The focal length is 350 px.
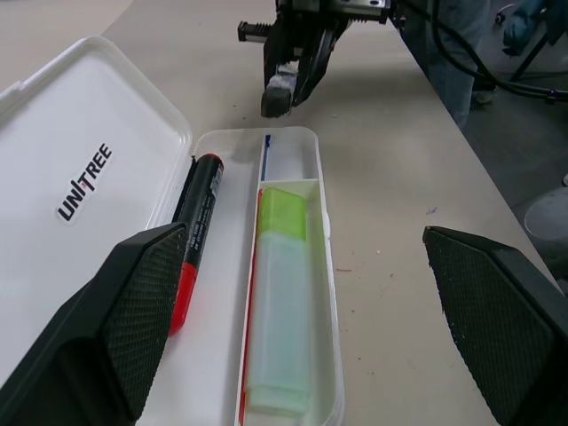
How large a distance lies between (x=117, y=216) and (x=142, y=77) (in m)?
0.099

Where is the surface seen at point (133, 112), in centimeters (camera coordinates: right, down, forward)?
(-8.8, -6.0, 20.5)

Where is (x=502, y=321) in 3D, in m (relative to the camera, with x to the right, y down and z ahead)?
(0.043, 0.021, 0.069)

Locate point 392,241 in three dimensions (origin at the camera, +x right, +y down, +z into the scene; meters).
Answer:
(0.058, 0.014, 0.186)

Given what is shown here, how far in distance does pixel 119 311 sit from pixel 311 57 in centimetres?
20.5

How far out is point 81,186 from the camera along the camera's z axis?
0.514 feet

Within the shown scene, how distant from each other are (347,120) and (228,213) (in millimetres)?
126

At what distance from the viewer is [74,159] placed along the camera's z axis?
6.26 inches

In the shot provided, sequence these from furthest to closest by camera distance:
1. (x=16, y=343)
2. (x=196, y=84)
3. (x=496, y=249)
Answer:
(x=196, y=84)
(x=16, y=343)
(x=496, y=249)

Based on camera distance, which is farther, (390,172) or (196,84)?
(196,84)

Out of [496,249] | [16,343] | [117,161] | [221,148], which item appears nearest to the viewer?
[496,249]

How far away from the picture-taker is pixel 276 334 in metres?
0.142

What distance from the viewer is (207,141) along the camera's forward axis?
10.00 inches

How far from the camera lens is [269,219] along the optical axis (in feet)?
0.583

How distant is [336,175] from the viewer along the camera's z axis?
0.749 feet

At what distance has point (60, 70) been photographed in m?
0.168

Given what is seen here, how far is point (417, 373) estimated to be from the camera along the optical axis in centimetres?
13.7

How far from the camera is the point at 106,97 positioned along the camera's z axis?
190 mm

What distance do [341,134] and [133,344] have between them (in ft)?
0.729

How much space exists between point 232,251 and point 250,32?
0.579ft

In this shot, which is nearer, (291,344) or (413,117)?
(291,344)

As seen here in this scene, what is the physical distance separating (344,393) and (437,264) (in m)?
0.069

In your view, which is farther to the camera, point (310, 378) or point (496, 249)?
point (310, 378)
